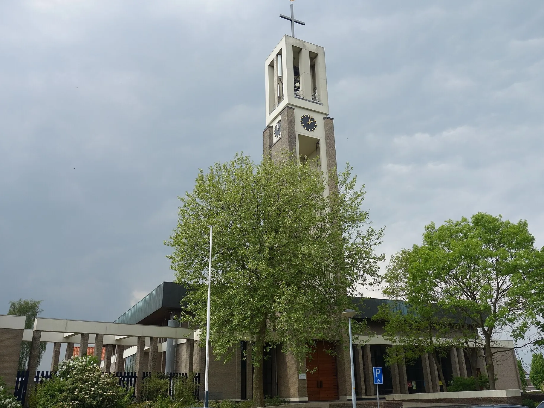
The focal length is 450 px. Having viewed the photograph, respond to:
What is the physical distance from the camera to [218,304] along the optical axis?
84.2ft

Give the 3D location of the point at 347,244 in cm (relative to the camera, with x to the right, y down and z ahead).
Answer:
(485, 258, 2897)

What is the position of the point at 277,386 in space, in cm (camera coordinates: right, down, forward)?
(46, 1416, 3497)

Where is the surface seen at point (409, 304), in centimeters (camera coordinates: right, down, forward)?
(1058, 771, 3438)

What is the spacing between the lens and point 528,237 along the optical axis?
102ft

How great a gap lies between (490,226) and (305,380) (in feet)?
57.4

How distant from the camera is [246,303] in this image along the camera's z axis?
81.9ft

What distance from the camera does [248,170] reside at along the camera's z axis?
1125 inches

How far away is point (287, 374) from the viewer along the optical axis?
33.8 m

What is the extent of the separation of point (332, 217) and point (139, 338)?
16.9 metres

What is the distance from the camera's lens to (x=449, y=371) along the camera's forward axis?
158ft

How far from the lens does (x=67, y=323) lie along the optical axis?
30.4 meters

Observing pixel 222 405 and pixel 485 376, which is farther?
pixel 485 376

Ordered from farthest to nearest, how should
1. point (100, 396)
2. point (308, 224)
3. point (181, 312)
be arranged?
point (181, 312), point (308, 224), point (100, 396)

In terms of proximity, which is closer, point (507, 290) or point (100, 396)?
point (100, 396)

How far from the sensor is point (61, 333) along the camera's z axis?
37.7m

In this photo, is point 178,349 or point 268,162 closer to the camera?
point 268,162

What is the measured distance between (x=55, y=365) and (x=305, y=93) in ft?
103

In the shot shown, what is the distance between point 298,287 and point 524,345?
18.2 m

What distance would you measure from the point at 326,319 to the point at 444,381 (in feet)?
49.4

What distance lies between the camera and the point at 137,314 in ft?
144

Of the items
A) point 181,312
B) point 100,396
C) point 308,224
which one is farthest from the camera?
point 181,312

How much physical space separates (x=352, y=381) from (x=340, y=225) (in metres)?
10.6
